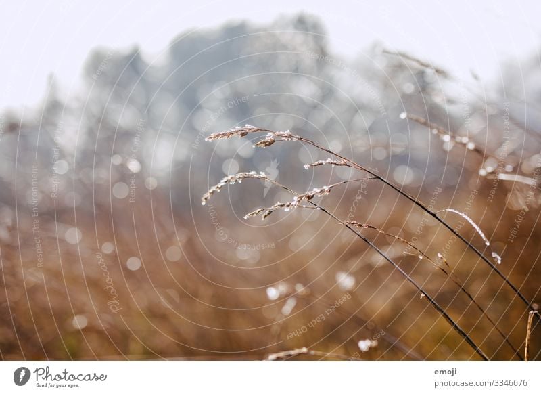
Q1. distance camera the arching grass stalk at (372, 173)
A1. It's 27.4 cm away.

